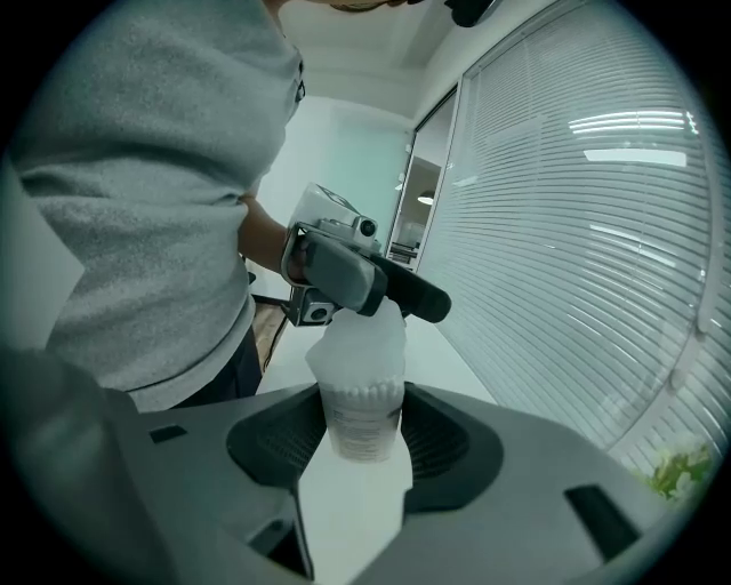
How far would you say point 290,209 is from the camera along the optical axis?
1437mm

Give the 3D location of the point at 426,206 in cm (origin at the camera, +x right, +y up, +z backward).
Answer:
(65.5, 93.1, -165.2)

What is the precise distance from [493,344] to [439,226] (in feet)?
2.02

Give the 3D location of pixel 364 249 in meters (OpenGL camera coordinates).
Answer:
(0.000, 0.050, -0.189)

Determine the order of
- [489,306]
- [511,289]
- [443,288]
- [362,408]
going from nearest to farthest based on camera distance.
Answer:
1. [362,408]
2. [511,289]
3. [489,306]
4. [443,288]

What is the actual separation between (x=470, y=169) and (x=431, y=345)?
0.76 meters

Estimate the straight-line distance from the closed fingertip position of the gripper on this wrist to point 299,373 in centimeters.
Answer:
29.9

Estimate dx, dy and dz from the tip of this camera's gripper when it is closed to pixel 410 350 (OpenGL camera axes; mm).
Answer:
(149, -123, -405)

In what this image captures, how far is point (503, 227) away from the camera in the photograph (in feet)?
1.45

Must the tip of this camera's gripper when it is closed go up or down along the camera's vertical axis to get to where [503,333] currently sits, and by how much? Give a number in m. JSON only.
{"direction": "down", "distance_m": 0.057}

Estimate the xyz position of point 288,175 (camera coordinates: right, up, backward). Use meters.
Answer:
(-0.699, 1.085, -1.315)

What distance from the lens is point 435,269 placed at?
2.576ft

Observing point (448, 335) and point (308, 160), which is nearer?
point (448, 335)

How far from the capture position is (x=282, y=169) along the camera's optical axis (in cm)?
128.3

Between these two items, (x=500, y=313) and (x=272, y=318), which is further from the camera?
(x=272, y=318)

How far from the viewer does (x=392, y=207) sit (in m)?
1.58

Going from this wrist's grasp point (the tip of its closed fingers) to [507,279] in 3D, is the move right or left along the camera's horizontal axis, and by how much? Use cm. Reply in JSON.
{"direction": "right", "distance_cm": 42.1}

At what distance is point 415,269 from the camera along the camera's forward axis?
0.97m

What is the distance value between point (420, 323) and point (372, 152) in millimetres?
1603

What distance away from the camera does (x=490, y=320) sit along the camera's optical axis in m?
0.45

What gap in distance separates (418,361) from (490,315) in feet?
0.86

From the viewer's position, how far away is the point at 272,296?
1.71 metres

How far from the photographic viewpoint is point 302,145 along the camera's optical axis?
1227 mm

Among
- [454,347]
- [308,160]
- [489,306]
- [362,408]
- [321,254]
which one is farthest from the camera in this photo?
[308,160]

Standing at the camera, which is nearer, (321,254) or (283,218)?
(321,254)

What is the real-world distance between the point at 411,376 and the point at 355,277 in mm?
405

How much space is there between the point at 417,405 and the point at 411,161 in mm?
1944
